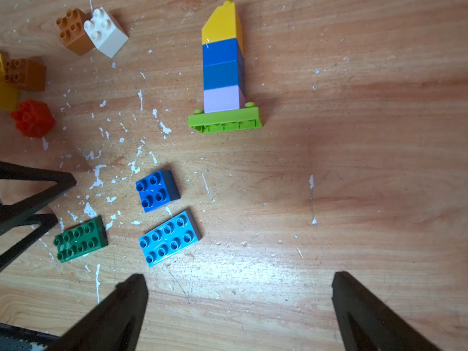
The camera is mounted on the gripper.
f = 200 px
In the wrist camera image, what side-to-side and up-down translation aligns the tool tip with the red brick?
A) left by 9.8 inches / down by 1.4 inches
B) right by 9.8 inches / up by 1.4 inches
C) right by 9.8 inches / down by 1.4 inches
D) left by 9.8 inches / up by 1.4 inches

D

